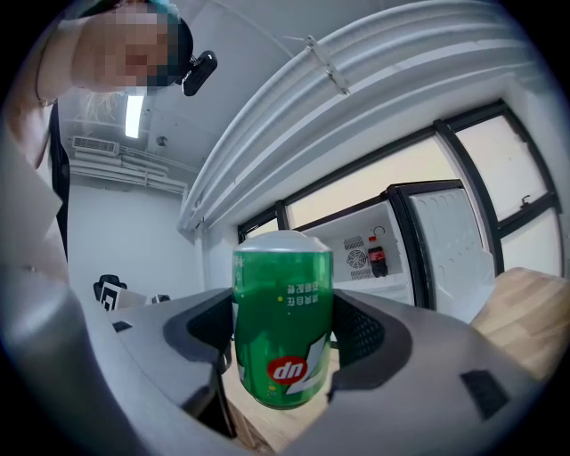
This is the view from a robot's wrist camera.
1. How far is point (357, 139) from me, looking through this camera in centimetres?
around 76cm
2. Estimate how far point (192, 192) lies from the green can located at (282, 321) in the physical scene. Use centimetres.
around 169cm
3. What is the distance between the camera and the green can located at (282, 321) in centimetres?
around 6cm
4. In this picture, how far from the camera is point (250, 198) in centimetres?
around 146cm
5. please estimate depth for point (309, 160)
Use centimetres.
around 97cm
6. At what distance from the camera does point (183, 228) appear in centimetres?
around 218cm
